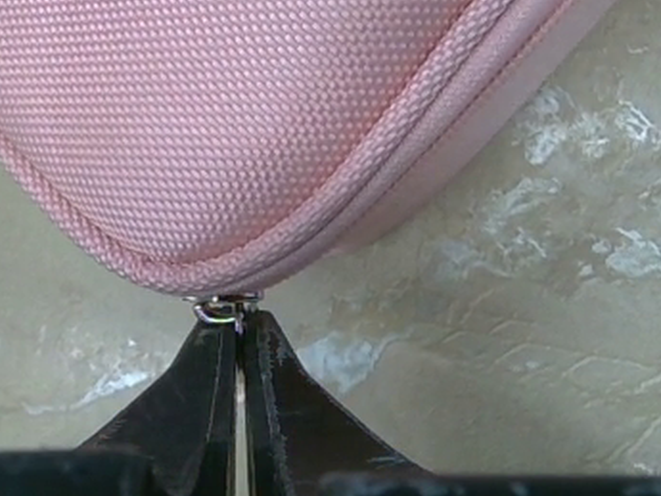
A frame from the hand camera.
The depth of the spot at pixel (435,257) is 21 centimetres.
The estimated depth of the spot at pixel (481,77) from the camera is 11 centimetres.
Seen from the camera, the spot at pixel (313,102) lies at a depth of 11 centimetres.
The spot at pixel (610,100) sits 20 centimetres from the camera.
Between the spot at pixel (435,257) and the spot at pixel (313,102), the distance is 11 centimetres.
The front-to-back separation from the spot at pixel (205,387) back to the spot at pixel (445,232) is 11 centimetres.
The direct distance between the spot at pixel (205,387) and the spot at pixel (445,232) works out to 12 centimetres.
